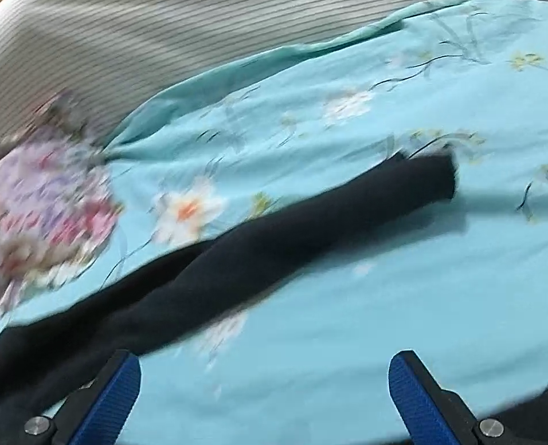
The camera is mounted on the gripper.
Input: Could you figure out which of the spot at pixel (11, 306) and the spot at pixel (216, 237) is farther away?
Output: spot at pixel (11, 306)
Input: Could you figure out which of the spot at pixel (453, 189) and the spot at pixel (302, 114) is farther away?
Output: spot at pixel (302, 114)
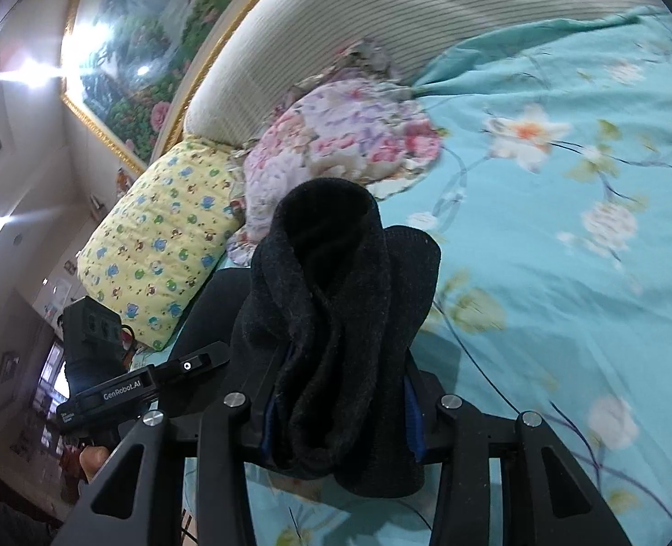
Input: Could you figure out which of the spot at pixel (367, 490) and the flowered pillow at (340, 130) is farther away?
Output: flowered pillow at (340, 130)
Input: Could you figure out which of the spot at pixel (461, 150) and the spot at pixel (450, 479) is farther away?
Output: spot at pixel (461, 150)
